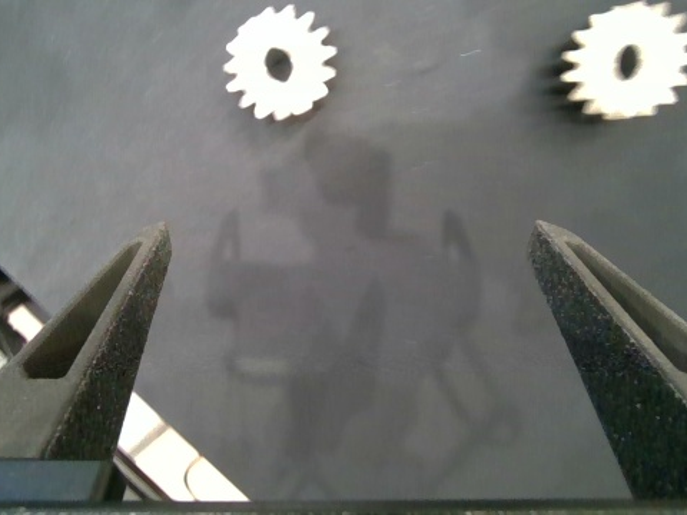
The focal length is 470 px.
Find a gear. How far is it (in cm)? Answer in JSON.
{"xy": [276, 33], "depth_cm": 18.4}
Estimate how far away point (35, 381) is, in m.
0.07
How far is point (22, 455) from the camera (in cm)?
6.3
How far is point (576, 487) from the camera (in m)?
0.24
